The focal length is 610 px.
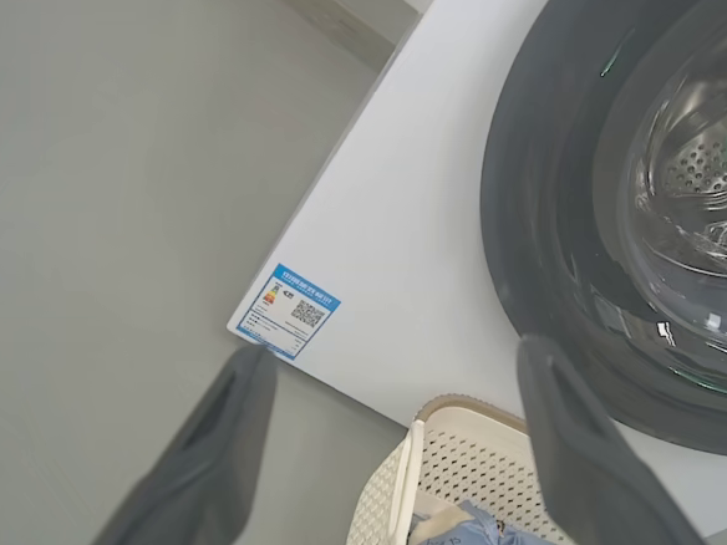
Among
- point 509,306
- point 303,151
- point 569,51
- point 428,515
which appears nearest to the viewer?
point 569,51

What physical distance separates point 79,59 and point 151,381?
439mm

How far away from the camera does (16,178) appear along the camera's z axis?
0.608 metres

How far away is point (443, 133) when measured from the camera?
1.401 feet

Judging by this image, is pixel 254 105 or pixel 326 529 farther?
pixel 254 105

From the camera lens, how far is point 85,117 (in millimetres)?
706

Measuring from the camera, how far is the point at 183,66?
2.835 ft

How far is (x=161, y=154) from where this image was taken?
730 mm

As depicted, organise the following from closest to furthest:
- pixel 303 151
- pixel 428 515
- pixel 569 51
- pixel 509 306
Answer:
pixel 569 51
pixel 509 306
pixel 428 515
pixel 303 151

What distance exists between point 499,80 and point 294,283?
24.8 centimetres

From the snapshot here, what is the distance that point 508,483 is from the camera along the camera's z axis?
2.014 feet

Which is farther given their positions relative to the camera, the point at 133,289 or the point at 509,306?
the point at 133,289

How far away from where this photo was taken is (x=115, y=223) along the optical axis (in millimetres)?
638

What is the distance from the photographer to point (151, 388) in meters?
0.551

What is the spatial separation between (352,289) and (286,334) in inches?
3.51

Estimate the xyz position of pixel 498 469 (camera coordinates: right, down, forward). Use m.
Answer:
(0.133, 0.194, 0.606)

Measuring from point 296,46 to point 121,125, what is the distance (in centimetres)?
41.4

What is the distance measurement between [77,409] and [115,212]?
0.730ft

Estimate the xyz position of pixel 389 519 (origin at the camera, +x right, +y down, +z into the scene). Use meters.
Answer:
(0.019, 0.184, 0.466)

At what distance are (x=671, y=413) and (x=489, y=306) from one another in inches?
7.04

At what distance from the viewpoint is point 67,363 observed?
52.4 cm

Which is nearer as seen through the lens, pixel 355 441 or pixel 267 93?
pixel 355 441

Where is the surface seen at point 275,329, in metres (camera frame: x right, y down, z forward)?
(-0.080, 0.052, 0.579)
